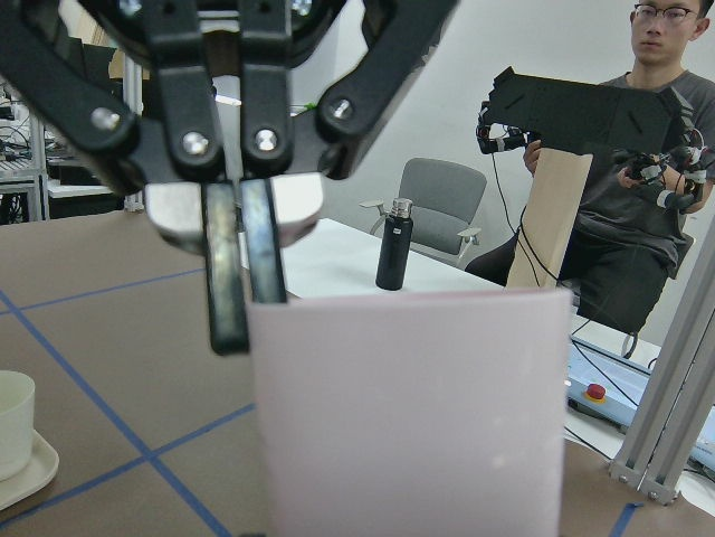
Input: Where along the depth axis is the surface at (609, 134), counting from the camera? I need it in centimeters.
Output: approx. 111.3 centimeters
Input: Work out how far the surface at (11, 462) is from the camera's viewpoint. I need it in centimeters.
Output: approx. 48.2 centimeters
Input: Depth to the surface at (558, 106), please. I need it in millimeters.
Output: approx. 1170 millimeters
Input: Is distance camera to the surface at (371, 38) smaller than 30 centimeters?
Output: yes
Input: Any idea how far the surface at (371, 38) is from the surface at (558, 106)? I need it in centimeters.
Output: approx. 115.4 centimeters
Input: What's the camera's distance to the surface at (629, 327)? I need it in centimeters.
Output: approx. 140.8 centimeters
